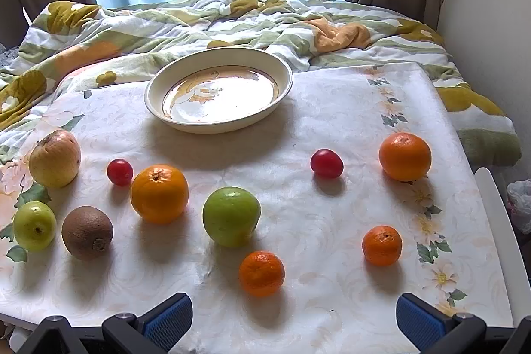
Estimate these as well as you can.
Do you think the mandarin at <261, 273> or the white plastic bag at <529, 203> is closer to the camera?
The mandarin

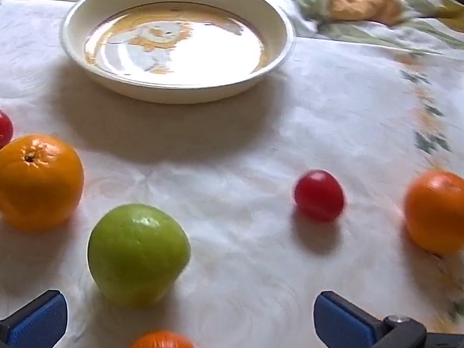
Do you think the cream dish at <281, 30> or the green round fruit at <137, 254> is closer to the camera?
The green round fruit

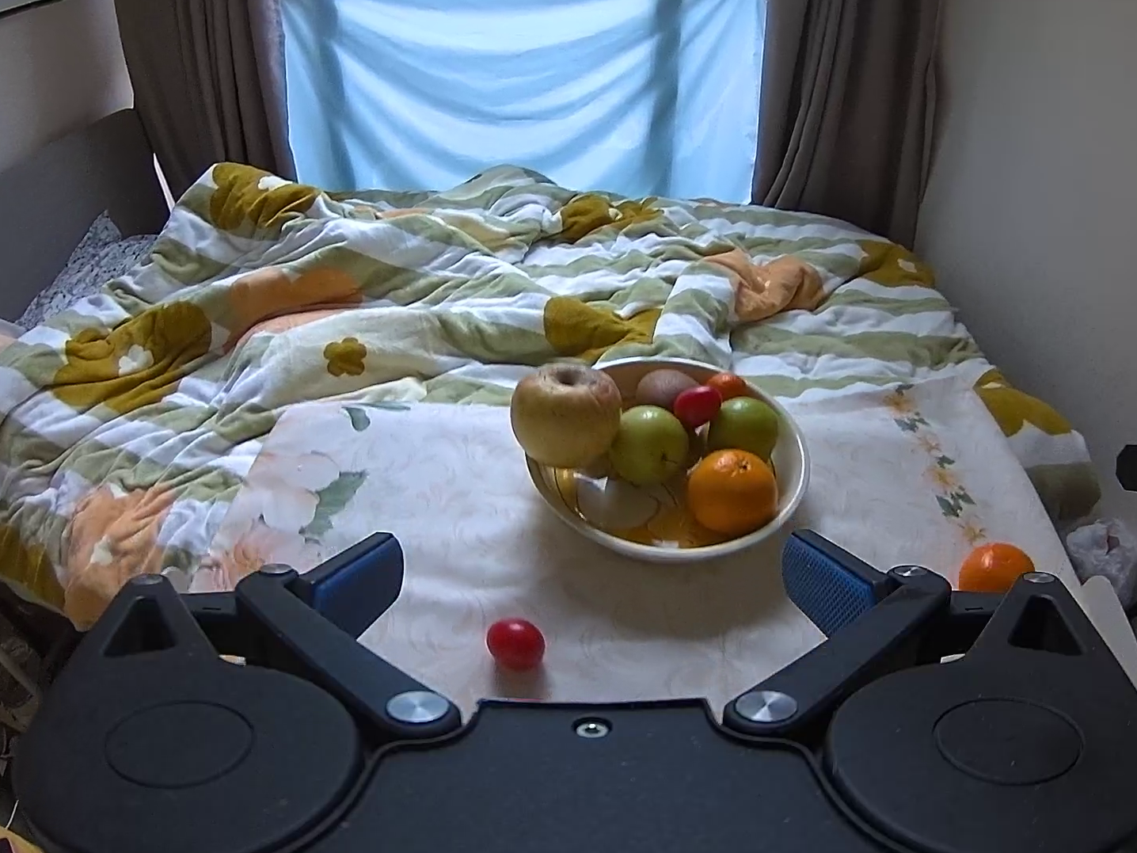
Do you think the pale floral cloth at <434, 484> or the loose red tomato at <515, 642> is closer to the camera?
The loose red tomato

